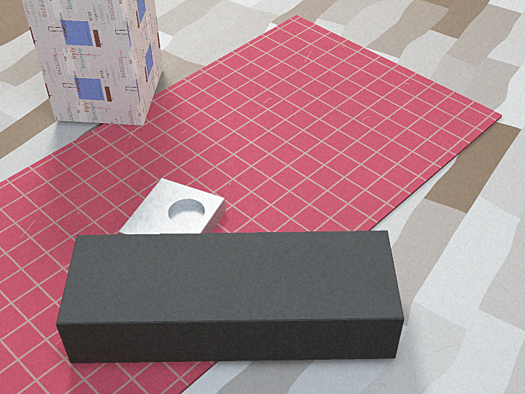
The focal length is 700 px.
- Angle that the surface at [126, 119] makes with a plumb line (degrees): 0
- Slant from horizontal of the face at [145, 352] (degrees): 90
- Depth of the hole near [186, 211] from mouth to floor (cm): 0.8
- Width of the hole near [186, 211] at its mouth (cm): 2.7
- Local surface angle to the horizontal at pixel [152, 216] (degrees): 0
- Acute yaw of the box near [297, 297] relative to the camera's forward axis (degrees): 90
